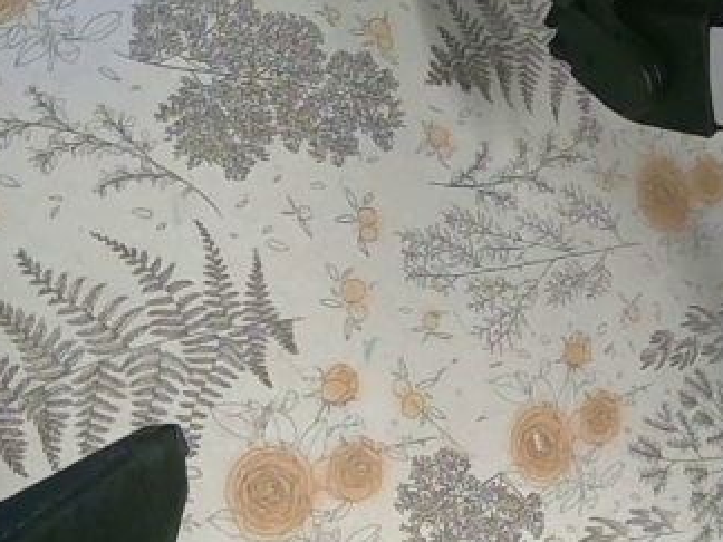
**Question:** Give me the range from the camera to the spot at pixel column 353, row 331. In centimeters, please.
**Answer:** 44.5

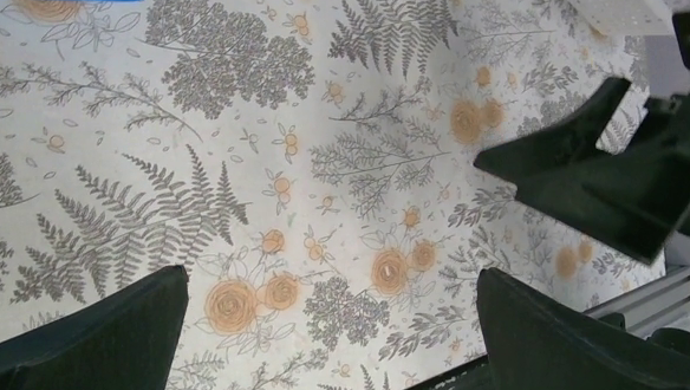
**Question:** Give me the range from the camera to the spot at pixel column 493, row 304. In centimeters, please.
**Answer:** 13.6

